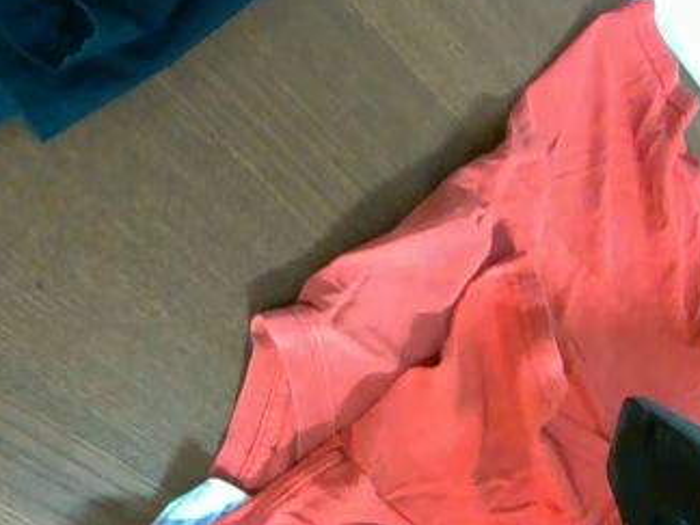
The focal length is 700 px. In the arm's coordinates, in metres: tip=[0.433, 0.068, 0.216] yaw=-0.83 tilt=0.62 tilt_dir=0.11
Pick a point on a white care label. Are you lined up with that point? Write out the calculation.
White care label: pixel (214, 500)
Spot straight below the gripper: (67, 283)
Error right in the picture ≈ 0.066 m
Error up in the picture ≈ -0.100 m
Picture right, in the arm's axes = (cos(yaw), sin(yaw)) = (cos(-0.83), sin(-0.83)) = (0.675, -0.738)
Picture up, in the arm's axes = (-sin(yaw), cos(yaw)) = (0.738, 0.675)
Move = error right × picture right + error up × picture up = 0.066 × (0.675, -0.738) + (-0.100) × (0.738, 0.675) = (-0.029, -0.116) m
Goal = tip + move = (0.433, 0.068) + (-0.029, -0.116) = (0.404, -0.048) m
Distance to move = √((-0.029)² + (-0.116)²) = 0.120 m
Lined up (within 0.02 m)? 0.120 ≥ 0.02, so no
